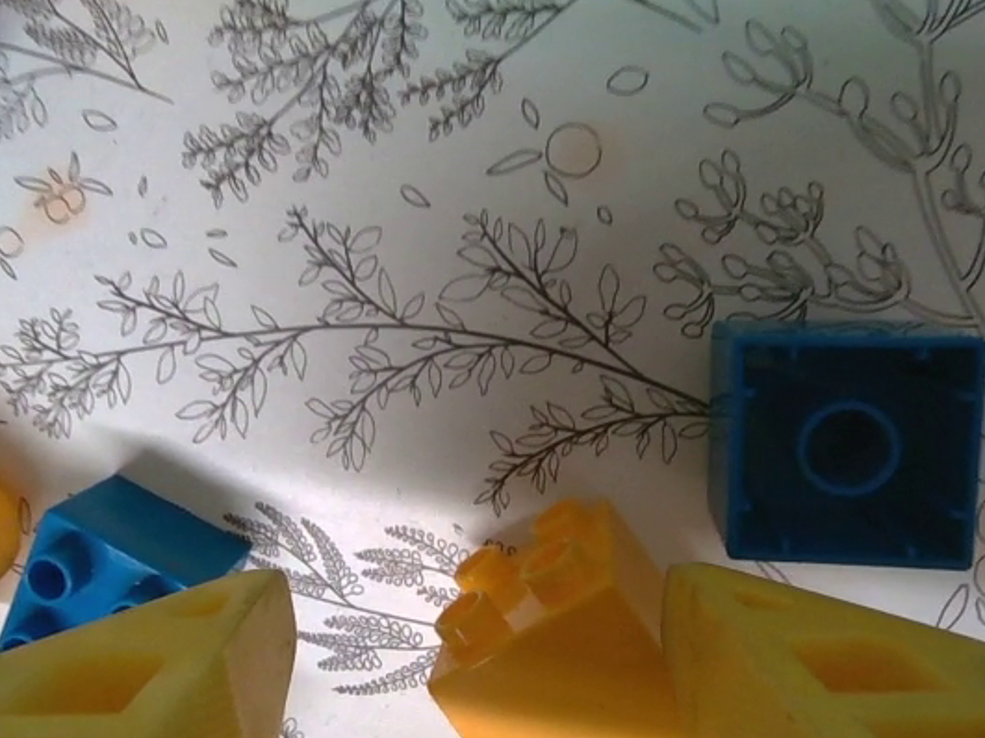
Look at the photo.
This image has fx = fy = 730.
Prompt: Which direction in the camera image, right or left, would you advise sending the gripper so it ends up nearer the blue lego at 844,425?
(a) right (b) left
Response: (a)

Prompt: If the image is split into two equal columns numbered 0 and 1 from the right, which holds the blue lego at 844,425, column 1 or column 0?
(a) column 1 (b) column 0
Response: (b)

